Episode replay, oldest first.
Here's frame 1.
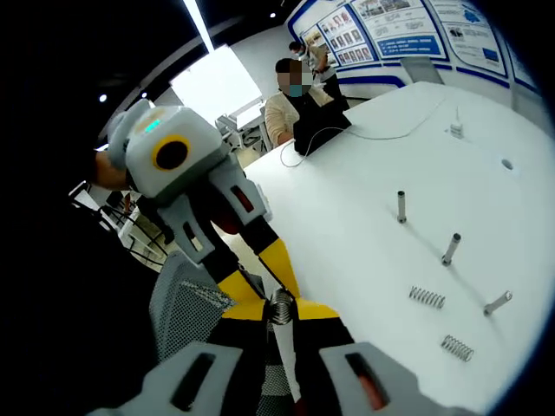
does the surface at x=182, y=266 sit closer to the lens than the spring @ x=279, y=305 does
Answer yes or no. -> No
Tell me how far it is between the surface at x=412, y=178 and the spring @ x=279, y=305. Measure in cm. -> Roughly 33.5 cm
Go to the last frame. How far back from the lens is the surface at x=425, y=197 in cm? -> Roughly 24.2 cm
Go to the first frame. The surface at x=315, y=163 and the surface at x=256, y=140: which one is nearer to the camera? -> The surface at x=315, y=163
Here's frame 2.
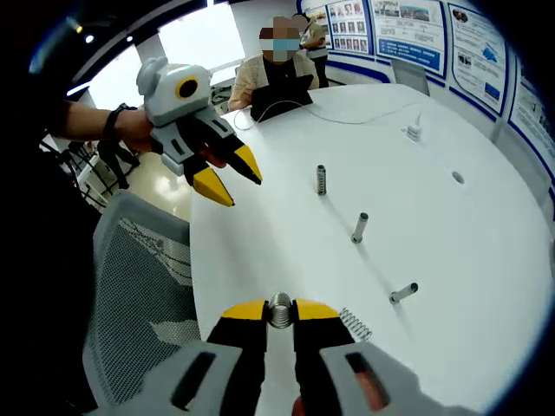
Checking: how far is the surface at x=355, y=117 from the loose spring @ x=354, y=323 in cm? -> Roughly 52.9 cm
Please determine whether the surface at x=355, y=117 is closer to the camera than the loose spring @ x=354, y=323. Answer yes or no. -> No
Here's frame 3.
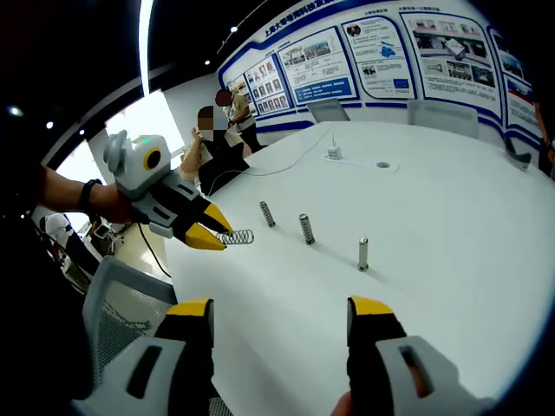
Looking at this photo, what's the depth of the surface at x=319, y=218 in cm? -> Roughly 35.3 cm
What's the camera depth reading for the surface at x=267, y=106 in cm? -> Roughly 311.5 cm
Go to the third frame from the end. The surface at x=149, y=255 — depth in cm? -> Roughly 263.7 cm
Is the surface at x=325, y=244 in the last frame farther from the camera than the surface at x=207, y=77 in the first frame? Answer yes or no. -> No
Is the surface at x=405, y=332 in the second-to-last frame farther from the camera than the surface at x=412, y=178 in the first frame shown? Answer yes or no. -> No
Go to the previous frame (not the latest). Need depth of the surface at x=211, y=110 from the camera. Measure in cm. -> Roughly 19.1 cm
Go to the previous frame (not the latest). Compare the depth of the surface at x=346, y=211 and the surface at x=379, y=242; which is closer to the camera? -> The surface at x=379, y=242
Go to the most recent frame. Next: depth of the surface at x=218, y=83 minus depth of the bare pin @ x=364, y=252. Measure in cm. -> Roughly 355.2 cm
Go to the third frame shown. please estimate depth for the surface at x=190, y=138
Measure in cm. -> Roughly 386.9 cm
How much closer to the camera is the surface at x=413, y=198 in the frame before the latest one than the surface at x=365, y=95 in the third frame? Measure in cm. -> 141.0 cm
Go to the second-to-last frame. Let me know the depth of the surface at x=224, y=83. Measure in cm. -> Roughly 154.9 cm
